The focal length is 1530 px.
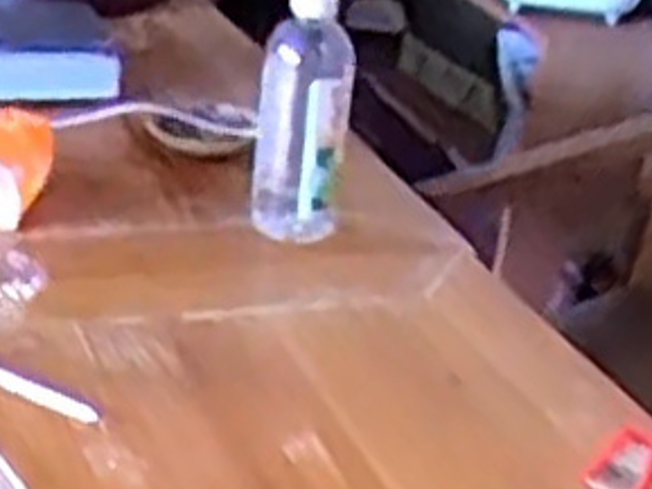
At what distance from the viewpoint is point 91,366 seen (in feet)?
4.06

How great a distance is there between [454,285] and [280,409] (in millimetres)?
261

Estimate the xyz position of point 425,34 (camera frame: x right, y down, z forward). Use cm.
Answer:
(16.7, -35.5, 263.7)

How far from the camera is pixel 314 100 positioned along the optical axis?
1.37 metres

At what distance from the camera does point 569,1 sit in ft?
7.33

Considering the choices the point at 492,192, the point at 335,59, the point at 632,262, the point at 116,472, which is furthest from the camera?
the point at 492,192

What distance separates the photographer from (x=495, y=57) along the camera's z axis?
2.35m

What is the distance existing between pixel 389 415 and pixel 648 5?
1.16m

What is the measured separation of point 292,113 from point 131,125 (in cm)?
30.5

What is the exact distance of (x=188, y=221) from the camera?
1539 millimetres

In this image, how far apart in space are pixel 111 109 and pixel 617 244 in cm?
79.7

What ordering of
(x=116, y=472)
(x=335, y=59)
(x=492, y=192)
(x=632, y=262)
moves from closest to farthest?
(x=116, y=472) → (x=335, y=59) → (x=632, y=262) → (x=492, y=192)

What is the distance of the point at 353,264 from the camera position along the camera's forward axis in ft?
4.73

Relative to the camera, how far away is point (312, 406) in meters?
1.19

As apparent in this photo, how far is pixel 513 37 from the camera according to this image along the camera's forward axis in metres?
2.27

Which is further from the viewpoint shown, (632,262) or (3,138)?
(632,262)

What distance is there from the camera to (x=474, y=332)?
1314 millimetres

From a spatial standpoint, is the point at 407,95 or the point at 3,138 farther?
the point at 407,95

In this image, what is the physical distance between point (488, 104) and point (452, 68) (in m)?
0.14

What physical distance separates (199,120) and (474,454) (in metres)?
0.61

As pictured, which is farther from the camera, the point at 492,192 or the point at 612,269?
the point at 492,192

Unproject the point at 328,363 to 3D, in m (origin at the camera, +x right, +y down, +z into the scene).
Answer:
(0.002, 0.098, 1.261)

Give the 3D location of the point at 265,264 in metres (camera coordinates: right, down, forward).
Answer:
(-0.059, 0.019, 1.473)
